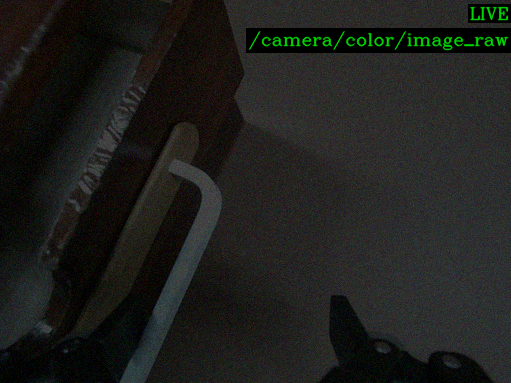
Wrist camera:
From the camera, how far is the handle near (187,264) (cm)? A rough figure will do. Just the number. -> 14
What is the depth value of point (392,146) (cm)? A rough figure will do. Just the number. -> 29
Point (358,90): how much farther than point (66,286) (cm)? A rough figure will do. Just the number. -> 18
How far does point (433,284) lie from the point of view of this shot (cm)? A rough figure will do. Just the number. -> 26
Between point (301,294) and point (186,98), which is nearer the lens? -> point (186,98)
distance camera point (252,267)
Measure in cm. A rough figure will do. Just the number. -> 29
